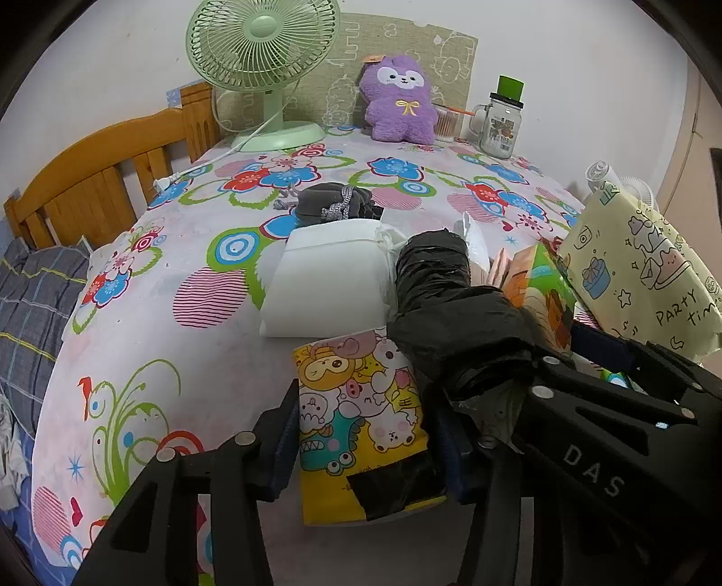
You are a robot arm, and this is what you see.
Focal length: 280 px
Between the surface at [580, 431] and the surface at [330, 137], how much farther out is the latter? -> approximately 37.5 centimetres
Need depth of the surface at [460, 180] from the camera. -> approximately 32.4 centimetres
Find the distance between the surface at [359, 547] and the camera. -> approximately 8.3 centimetres
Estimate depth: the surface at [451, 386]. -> approximately 8.9 centimetres
